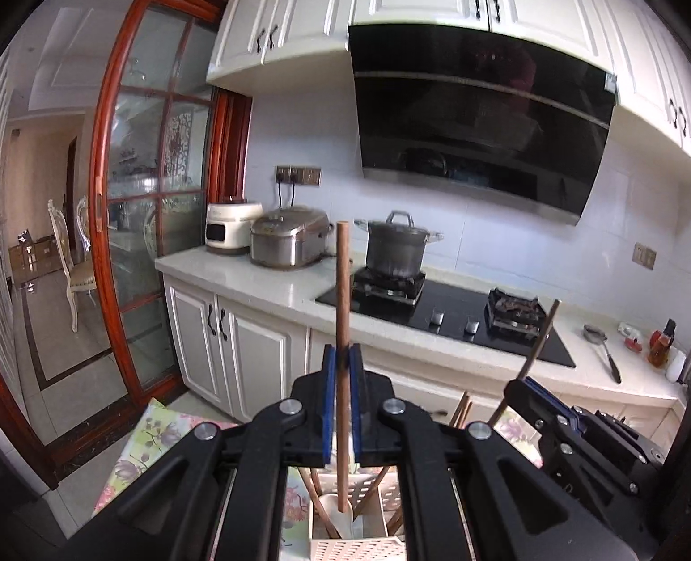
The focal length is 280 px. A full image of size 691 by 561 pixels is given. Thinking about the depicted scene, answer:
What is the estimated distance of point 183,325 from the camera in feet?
3.44

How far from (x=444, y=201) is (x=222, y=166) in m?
1.17

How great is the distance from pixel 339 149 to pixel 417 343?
0.94 metres

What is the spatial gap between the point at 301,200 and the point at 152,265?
83.4 centimetres

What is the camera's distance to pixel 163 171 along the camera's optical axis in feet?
3.45

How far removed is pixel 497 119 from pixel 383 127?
1.346 feet

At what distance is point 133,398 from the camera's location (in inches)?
41.03

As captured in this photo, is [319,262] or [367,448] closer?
[367,448]

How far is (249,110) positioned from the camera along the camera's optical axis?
4.173 ft

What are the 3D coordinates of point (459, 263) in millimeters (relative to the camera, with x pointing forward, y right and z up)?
(1108, 489, 76)

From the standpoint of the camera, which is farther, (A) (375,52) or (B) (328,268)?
(B) (328,268)

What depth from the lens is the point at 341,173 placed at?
1200mm

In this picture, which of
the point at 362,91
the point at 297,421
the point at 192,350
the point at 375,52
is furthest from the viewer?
the point at 192,350

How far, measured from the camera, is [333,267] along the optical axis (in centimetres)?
110.6

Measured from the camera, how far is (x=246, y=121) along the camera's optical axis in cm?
128.6

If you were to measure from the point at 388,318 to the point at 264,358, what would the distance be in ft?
1.48

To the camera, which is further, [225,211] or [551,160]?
[225,211]

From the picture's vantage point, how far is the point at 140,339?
112.5 cm

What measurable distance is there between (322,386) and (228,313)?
898 mm

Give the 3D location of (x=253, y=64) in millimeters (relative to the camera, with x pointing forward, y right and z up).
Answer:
(817, -367, 876)

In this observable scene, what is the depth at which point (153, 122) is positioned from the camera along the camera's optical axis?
2.915 feet

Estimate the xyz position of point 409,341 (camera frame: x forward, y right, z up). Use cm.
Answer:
(64.5, 15.4, -14.7)

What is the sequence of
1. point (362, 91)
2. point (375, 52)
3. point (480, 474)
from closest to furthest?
1. point (480, 474)
2. point (375, 52)
3. point (362, 91)
